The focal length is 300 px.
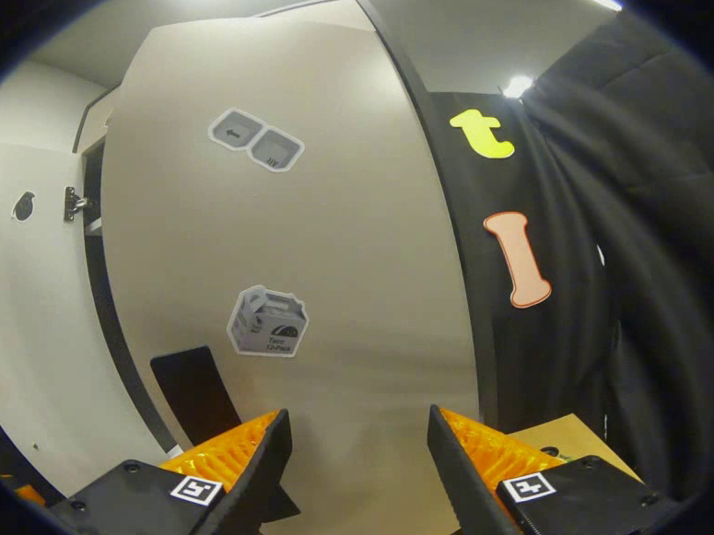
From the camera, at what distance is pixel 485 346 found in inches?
9.16

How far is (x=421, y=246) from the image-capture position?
0.721ft

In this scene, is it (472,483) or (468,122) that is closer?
(472,483)

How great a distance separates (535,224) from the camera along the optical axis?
0.80 m

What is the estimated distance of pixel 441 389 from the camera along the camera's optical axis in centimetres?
21.7

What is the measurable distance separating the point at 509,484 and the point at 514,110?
1327 millimetres

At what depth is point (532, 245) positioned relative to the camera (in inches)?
30.85

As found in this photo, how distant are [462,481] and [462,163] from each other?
93.0cm

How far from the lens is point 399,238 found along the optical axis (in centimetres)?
21.6

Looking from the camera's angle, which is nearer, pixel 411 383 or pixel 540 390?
pixel 411 383

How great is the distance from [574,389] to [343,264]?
0.98 m

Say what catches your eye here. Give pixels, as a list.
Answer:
- black handle (195, 394)

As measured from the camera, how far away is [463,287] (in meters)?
0.23

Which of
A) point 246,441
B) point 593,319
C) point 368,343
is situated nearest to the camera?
point 246,441

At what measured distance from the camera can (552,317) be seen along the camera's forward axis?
2.433 ft

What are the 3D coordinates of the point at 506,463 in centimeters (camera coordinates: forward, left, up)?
(7.4, -5.5, -8.0)

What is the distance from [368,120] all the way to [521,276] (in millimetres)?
722

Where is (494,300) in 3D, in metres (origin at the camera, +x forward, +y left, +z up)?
(0.742, -0.379, -0.098)
